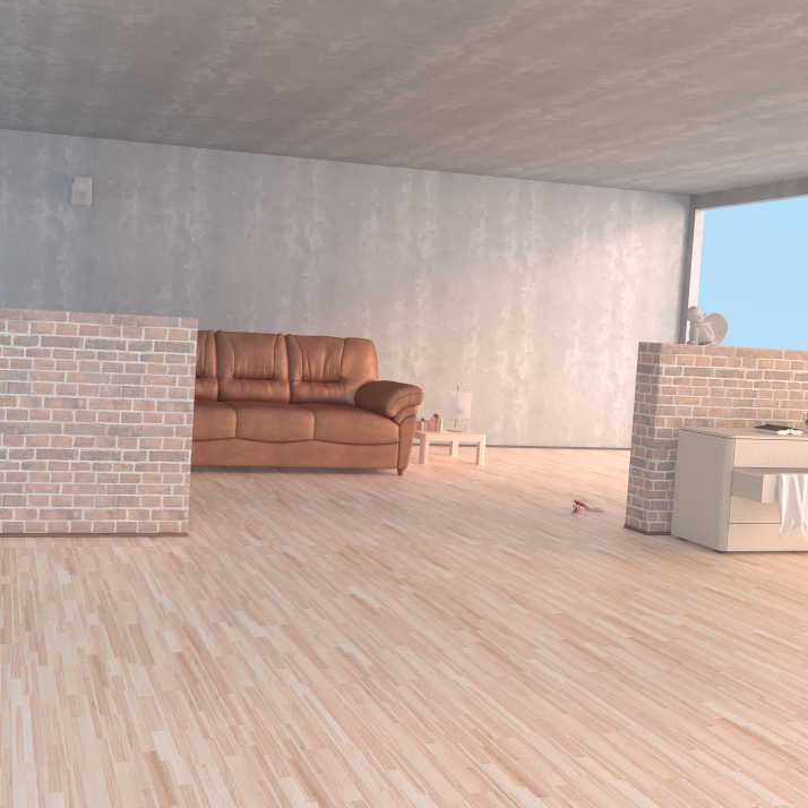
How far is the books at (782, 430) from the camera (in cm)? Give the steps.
Opposite edges: (755, 427), (802, 431)
True size ≈ 25.0 cm
Size in the image = sqrt((802 - 755)^2 + (431 - 427)^2) = 47 px
Focal length ≈ 1000 px
Distance from the camera = focal length * true size / size in the image = 1000 * 25.0 / 47 = 531.9 cm
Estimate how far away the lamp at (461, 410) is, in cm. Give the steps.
Opposite edges: (461, 389), (458, 431)
True size ≈ 34.5 cm
Size in the image = sqrt((461 - 458)^2 + (431 - 389)^2) = 42 px
Distance from the camera = focal length * true size / size in the image = 1000 * 34.5 / 42 = 821.4 cm
